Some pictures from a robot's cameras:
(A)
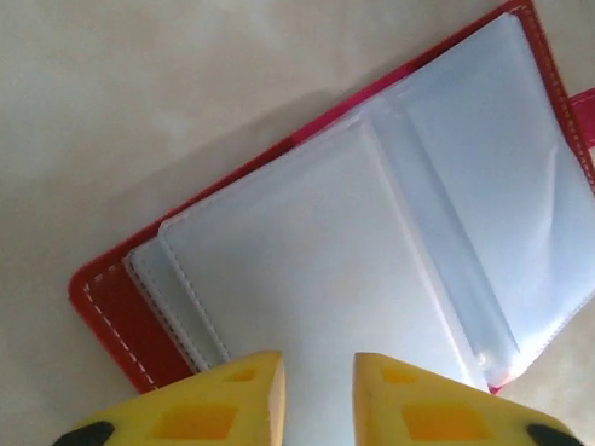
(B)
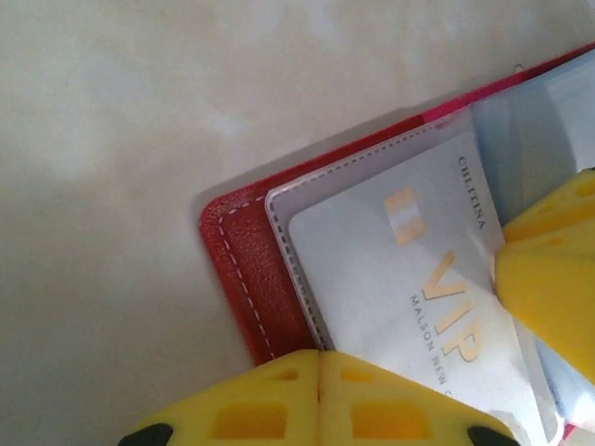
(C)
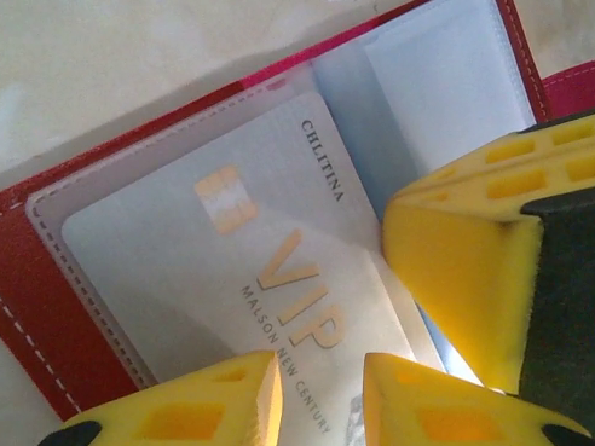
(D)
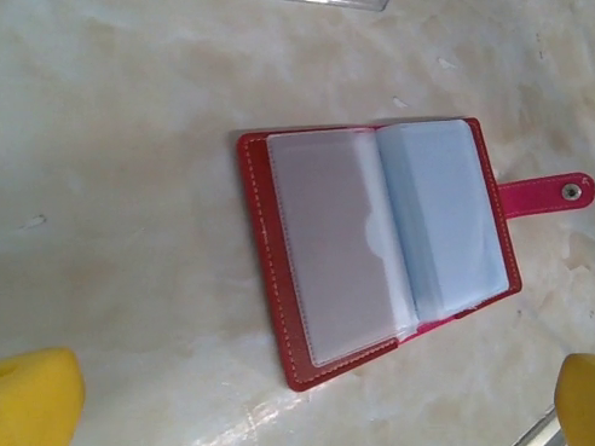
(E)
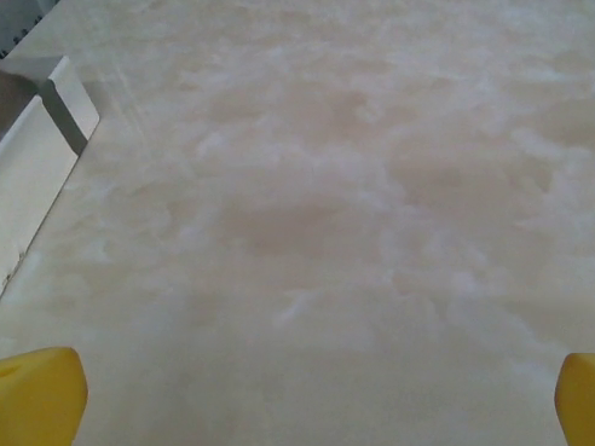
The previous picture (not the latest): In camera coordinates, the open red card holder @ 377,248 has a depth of 0.214m.
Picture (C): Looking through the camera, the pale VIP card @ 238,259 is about 0.095m away.
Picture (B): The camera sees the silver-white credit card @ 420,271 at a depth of 0.103m.
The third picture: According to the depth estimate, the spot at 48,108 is 0.083m from the camera.
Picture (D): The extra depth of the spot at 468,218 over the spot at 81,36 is 0.076m.
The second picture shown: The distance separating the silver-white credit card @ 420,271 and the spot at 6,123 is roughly 0.082m.
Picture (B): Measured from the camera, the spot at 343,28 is 0.104m away.
